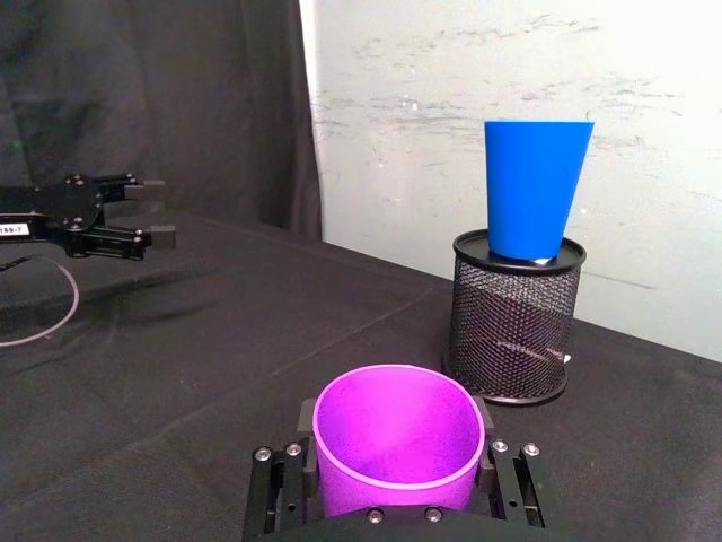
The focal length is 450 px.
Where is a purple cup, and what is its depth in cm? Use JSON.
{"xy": [397, 428], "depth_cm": 16.8}
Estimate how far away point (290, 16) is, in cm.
91.5
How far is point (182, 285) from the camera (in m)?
0.50
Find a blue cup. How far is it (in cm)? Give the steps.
Pixel: (535, 158)
Edges: (538, 122), (538, 259)
Span in the image = 259 - 122 = 137 px
Real span ≈ 8.3 cm
Depth = focal length * real span / span in the image = 450 * 8.3 / 137 = 27.3 cm
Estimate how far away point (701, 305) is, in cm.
57.3
